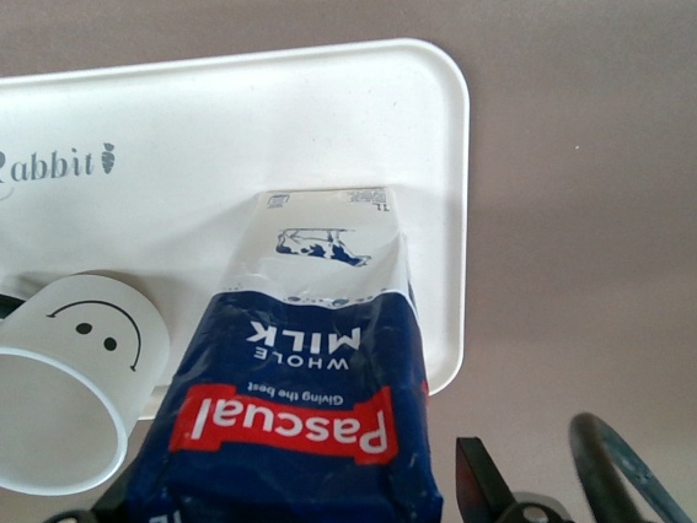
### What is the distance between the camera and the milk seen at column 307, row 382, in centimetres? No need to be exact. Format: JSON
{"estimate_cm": 13}

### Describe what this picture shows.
A blue and white carton of Pascual whole milk and a white smiley-face mug are at a white tray on a brownish surface, with parts of a dark gripper at the bottom edge.

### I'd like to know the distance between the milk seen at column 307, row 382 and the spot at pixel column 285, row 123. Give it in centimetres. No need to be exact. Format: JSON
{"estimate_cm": 16}

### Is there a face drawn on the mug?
Yes, a smiley face.

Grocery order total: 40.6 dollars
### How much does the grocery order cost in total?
40.6 dollars

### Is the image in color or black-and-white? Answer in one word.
Color

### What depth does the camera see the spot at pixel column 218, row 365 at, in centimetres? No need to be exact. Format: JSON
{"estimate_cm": 13}

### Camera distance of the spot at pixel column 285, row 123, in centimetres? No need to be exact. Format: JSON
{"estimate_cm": 25}

